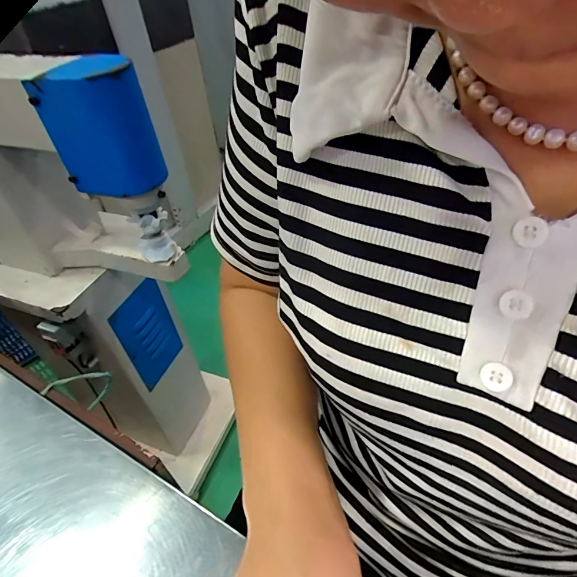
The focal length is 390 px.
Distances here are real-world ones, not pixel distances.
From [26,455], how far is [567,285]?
393 millimetres

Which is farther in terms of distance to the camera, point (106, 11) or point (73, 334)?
point (106, 11)

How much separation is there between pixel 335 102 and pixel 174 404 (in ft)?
3.369

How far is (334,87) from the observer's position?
0.158 m

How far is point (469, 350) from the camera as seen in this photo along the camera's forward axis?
0.156 metres

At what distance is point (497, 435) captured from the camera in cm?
15.3

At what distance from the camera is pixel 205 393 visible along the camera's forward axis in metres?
1.171

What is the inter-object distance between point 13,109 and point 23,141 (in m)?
0.040

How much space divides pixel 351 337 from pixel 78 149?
481 millimetres

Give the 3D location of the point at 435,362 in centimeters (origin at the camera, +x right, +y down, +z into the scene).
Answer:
(6.2, 3.2, 16.4)

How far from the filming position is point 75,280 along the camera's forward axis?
665mm

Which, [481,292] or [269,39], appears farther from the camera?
[269,39]

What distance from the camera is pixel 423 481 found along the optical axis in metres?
0.207

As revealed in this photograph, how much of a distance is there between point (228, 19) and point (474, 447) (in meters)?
2.664

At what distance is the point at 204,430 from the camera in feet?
3.649

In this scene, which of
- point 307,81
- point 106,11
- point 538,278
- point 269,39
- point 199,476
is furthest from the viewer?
point 106,11

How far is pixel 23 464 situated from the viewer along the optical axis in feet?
1.045

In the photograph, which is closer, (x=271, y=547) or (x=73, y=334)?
(x=271, y=547)

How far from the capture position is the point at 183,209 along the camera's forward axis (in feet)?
5.753

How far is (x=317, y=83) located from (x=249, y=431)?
0.633ft

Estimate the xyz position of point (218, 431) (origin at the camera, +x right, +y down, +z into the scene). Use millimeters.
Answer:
(-200, 410, 1113)

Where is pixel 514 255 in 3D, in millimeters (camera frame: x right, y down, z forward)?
(85, -13, 146)

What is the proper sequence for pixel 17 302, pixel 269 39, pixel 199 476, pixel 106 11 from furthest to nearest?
pixel 106 11
pixel 199 476
pixel 17 302
pixel 269 39
